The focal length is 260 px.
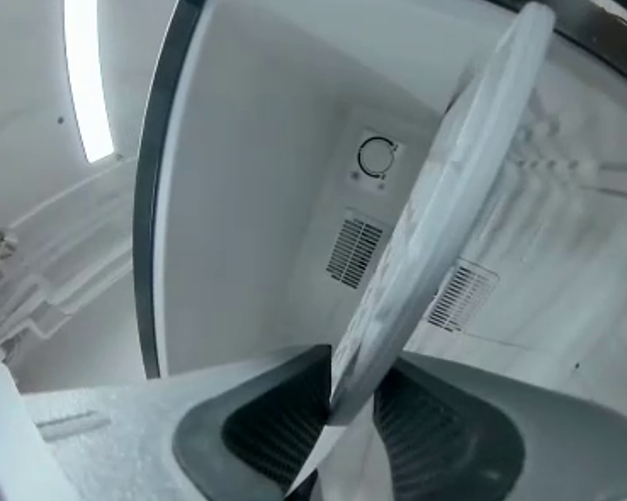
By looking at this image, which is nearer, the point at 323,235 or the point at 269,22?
the point at 269,22

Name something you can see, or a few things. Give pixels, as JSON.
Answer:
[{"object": "shelf", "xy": [457, 184]}]

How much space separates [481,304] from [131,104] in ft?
9.615

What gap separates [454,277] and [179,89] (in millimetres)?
317

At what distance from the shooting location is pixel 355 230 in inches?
12.19

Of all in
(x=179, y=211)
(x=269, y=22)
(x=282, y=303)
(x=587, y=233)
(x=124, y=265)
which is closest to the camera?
(x=269, y=22)

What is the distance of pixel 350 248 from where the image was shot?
0.320 m

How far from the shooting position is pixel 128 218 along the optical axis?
2.312 m

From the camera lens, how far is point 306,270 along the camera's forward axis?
35.5 cm

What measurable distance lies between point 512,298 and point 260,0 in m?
0.371

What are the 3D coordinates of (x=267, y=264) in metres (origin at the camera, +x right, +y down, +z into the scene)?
(-0.050, 0.015, 0.283)

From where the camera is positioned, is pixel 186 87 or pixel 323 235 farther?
pixel 323 235

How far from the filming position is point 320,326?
14.83 inches

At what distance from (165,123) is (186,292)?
0.366 ft

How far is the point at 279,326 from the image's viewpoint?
0.401 m

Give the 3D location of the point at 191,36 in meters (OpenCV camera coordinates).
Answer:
(-0.060, -0.094, 0.091)

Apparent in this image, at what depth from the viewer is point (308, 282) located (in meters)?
0.360

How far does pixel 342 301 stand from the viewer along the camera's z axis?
0.350 metres
